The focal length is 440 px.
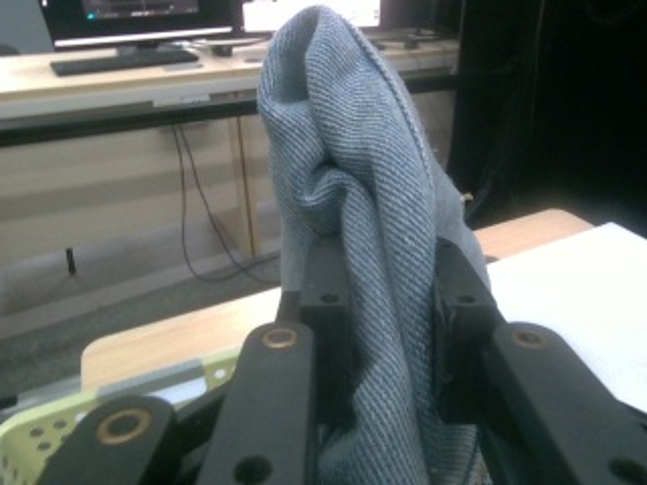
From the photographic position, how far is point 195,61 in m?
1.470

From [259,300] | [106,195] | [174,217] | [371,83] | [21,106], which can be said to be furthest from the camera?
[174,217]

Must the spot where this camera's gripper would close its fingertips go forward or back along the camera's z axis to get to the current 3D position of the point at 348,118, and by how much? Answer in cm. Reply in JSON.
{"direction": "back", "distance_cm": 2.0}

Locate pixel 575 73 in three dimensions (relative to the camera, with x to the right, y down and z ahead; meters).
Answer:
(0.746, -0.500, 1.266)

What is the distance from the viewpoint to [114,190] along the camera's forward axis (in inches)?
53.68

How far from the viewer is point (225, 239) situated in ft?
5.624

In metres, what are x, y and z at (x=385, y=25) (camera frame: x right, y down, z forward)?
(0.258, -0.908, 1.819)

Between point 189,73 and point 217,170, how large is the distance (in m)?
0.322

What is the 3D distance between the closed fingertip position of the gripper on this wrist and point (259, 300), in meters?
0.483

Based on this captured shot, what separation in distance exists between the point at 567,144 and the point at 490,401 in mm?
1515

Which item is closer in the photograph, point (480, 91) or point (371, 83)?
point (371, 83)

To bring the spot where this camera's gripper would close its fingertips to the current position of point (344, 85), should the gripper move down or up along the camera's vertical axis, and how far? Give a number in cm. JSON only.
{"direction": "up", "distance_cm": 4.2}

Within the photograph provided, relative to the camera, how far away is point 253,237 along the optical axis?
1.744 meters

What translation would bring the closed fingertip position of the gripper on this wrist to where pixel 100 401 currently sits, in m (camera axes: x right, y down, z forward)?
(-0.183, 0.114, 0.225)

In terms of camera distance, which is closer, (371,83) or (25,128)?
(371,83)

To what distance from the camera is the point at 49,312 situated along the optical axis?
1506 millimetres

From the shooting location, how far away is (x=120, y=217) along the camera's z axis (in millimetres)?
1411

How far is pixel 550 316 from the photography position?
20.53 inches

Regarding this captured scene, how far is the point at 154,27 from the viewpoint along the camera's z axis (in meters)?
1.496

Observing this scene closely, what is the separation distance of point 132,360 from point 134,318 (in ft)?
3.520

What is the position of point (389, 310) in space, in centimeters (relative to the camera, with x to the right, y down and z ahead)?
(1.3, 1.4, 8.9)

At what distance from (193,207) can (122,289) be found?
1.351ft

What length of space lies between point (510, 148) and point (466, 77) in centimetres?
30.1

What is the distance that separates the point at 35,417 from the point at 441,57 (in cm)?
169.7

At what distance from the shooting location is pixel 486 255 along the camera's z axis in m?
0.664

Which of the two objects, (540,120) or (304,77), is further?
(540,120)

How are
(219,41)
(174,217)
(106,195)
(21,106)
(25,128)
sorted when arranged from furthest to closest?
1. (219,41)
2. (174,217)
3. (106,195)
4. (21,106)
5. (25,128)
